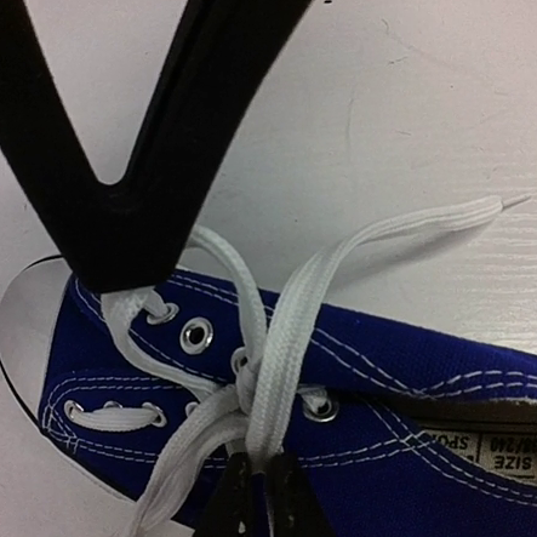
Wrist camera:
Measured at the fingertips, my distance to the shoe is 4.2 cm.
